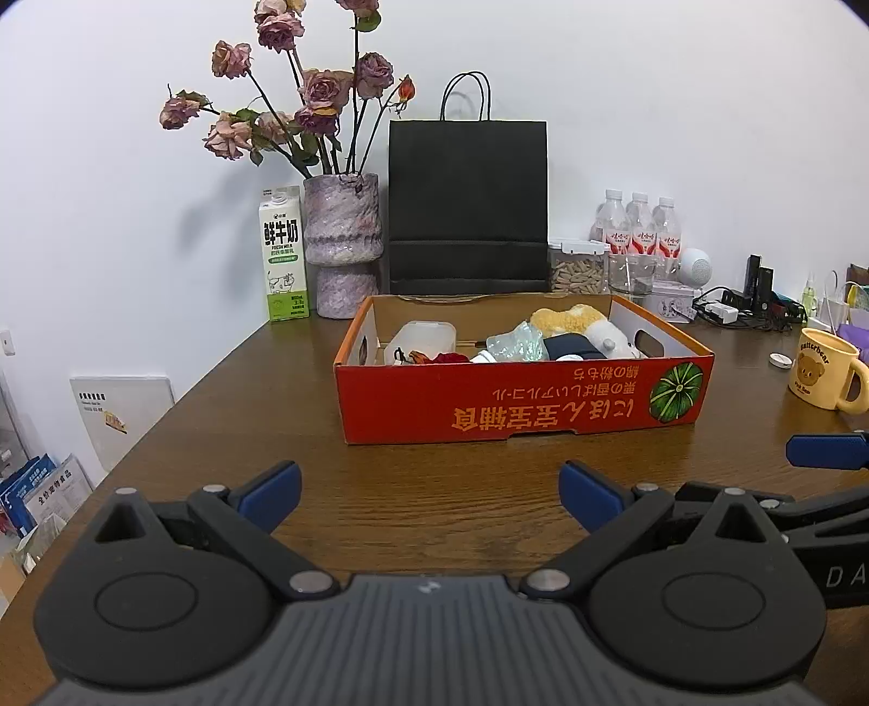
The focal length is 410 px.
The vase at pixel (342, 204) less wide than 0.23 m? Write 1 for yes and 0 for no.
1

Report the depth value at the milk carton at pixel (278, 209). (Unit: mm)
The milk carton at pixel (278, 209) sits about 621 mm away.

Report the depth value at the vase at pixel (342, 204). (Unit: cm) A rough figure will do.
It's roughly 59 cm from the lens.

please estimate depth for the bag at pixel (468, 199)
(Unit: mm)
It's roughly 605 mm from the lens.

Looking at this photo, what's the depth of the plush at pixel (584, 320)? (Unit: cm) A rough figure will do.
The depth is 47 cm.

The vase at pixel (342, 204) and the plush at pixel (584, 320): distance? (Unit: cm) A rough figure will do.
Approximately 40 cm.

